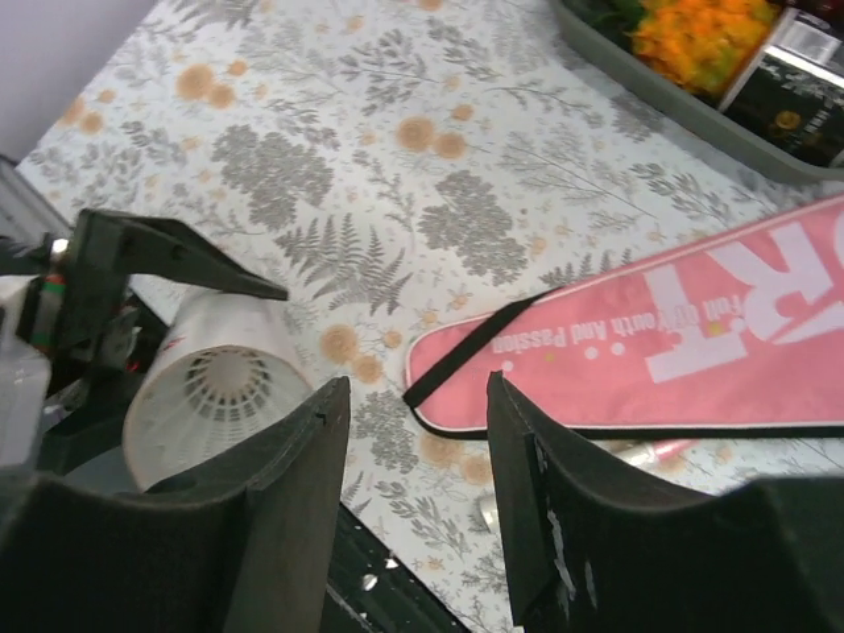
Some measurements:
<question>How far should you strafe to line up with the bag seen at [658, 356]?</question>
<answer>It comes to 8.5 inches to the right.</answer>
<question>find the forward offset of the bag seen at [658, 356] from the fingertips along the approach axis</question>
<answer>About 7.8 inches along the axis.</answer>
